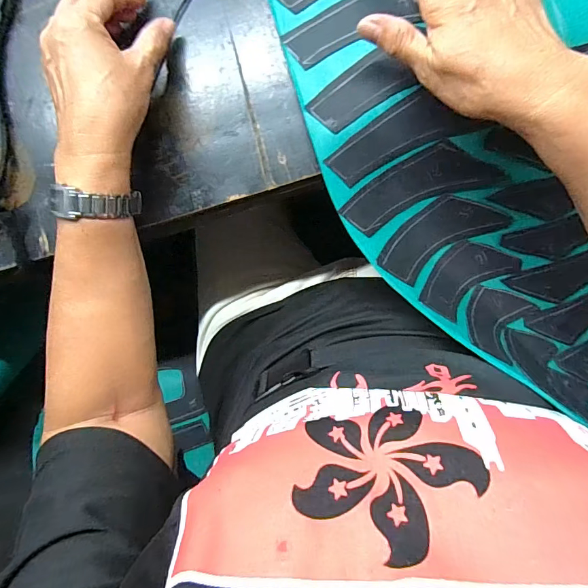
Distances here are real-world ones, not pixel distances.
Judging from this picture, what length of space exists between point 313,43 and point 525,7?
0.14m

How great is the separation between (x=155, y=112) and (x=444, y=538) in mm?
339

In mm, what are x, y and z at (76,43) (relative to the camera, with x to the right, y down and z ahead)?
(-142, -164, 243)

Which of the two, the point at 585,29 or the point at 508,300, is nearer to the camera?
the point at 585,29

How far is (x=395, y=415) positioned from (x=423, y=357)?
0.237 ft

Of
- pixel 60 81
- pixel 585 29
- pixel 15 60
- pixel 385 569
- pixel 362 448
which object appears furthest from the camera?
pixel 15 60

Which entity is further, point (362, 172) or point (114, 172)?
point (362, 172)

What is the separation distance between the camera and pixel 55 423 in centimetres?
29.0

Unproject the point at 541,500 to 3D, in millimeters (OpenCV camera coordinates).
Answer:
(106, 88, 187)

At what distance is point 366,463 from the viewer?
8.54 inches

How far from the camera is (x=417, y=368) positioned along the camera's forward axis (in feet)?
0.92

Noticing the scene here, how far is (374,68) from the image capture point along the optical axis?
0.965 ft

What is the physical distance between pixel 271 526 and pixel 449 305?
0.21 meters

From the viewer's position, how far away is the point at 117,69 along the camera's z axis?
0.830 ft

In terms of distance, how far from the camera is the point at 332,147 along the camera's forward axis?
0.30 metres

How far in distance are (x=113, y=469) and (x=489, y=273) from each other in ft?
1.10

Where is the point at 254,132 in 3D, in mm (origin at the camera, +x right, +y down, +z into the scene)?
(-33, -134, 320)

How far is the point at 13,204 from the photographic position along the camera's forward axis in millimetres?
330

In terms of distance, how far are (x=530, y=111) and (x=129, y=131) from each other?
255 millimetres

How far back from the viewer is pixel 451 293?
340 mm

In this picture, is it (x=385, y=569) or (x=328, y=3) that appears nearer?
(x=385, y=569)

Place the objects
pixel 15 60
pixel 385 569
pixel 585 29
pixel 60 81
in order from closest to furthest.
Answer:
pixel 385 569 < pixel 60 81 < pixel 585 29 < pixel 15 60

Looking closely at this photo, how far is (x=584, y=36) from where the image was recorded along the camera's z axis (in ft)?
0.93
